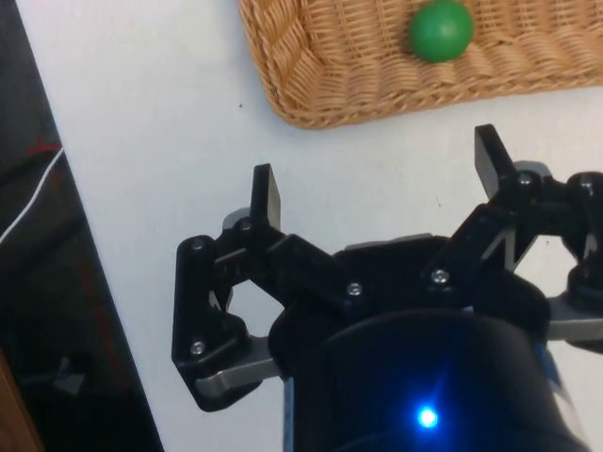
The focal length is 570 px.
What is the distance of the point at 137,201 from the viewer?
538 mm

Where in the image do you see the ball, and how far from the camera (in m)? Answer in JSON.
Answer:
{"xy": [441, 29], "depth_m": 0.387}

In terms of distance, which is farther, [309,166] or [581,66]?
[309,166]

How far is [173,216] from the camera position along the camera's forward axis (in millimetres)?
539

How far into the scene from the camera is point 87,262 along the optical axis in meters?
1.558

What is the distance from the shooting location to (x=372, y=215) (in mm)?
507

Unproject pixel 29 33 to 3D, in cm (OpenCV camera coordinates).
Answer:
(-22.9, -17.0, 48.4)

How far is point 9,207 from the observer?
60.14 inches

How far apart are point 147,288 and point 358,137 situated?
10.41 inches

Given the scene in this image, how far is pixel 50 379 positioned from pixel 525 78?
1680mm

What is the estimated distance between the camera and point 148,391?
2.100 ft

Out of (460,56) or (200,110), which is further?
(200,110)

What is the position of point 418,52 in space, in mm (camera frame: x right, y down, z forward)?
(81, -129, 403)

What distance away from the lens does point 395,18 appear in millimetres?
419

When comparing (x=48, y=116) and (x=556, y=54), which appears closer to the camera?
(x=556, y=54)

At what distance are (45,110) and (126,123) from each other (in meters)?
1.055

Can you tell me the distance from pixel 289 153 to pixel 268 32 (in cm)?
11.8

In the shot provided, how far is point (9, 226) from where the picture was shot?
1.547 meters
